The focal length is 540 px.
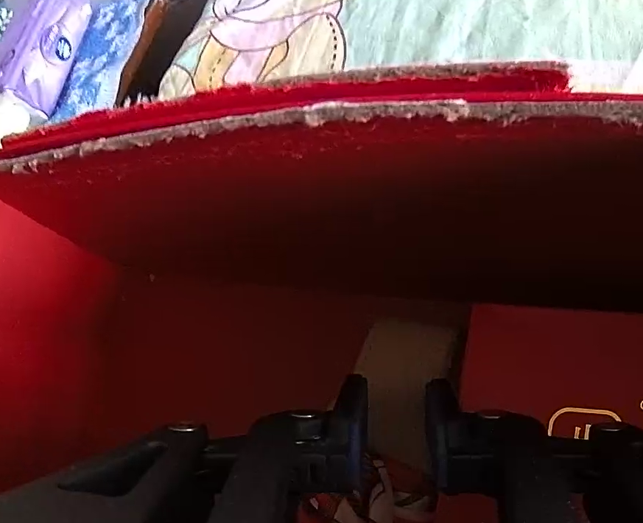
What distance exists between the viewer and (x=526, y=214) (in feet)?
0.419

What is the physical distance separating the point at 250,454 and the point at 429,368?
10.5cm

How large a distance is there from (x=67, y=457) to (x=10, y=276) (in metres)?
0.101

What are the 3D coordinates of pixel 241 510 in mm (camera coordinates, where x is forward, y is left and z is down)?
(66, 11, 32)

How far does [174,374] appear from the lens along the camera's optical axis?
0.863ft

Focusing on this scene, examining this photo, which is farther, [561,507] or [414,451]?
[414,451]

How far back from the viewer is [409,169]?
4.82 inches

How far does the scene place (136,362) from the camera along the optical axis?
0.906ft

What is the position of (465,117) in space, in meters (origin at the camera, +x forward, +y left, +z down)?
(0.100, -0.027, -0.028)

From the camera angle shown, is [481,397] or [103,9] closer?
[481,397]

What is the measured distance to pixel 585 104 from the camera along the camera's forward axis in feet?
0.294

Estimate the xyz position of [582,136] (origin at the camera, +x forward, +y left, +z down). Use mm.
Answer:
(95, -50, -24)

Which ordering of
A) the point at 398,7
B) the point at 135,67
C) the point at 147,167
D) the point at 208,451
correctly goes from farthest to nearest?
the point at 135,67 → the point at 398,7 → the point at 147,167 → the point at 208,451

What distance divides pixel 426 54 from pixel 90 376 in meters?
0.254

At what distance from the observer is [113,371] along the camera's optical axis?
0.921ft

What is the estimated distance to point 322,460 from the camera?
0.304 ft

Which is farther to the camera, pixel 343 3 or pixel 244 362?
pixel 343 3

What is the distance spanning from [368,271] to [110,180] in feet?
0.315

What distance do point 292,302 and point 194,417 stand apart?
7.3 cm

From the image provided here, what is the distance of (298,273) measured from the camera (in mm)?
226

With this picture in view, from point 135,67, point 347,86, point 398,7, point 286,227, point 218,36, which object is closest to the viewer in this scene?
point 347,86

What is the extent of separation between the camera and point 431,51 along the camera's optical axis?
11.11 inches

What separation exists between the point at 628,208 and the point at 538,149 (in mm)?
30
